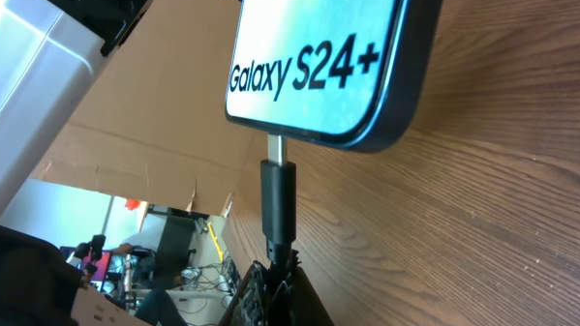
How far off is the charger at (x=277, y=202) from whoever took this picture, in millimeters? I'd say 82 mm.
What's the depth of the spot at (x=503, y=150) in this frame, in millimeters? Somewhere near 305 mm.
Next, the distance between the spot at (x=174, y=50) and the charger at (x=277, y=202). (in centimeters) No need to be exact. Looks like 74 cm.
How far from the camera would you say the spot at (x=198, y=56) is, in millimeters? Somewhere near 744 mm.
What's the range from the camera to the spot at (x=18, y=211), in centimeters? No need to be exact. Approximately 307 cm.
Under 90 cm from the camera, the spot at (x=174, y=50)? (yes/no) Yes.
